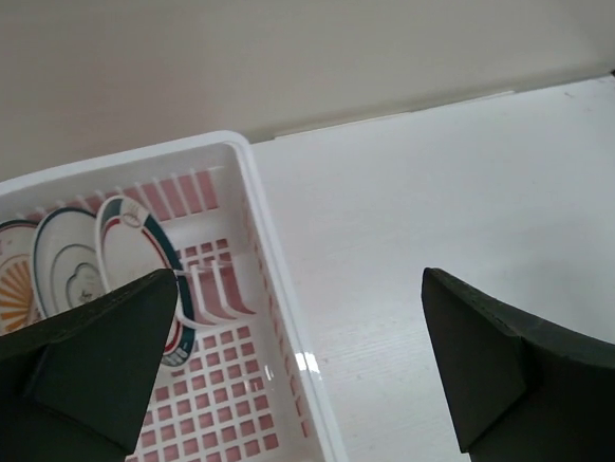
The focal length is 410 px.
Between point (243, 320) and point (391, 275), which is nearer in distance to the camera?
point (243, 320)

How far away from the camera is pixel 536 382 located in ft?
0.24

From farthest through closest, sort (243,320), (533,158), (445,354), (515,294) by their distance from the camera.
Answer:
(533,158) > (515,294) > (243,320) > (445,354)

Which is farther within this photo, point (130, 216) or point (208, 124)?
point (208, 124)

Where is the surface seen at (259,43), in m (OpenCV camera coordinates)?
(-0.056, -0.219, 0.482)

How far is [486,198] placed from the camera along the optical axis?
0.59 metres

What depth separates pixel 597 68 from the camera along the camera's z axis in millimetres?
714

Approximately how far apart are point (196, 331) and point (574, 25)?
682mm

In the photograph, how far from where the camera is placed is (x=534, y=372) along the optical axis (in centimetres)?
7.4

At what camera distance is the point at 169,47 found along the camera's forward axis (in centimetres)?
45.4

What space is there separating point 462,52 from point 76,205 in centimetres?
54.1

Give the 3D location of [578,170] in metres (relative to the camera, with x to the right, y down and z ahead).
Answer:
(0.416, -0.092, 0.624)

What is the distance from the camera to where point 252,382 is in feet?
1.49

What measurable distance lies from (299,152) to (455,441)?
424 mm

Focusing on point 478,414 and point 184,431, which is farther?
point 184,431

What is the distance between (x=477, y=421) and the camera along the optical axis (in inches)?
3.95

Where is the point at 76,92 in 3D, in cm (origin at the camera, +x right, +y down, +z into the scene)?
(-26.4, -15.8, 47.2)

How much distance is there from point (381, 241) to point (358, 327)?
12.2cm

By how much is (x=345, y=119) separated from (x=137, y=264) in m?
0.38

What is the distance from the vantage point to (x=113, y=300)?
110 millimetres

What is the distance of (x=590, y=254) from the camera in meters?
0.56

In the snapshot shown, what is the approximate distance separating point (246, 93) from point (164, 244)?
0.22 m

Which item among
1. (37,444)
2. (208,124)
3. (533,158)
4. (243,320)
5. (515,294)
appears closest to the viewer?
(37,444)
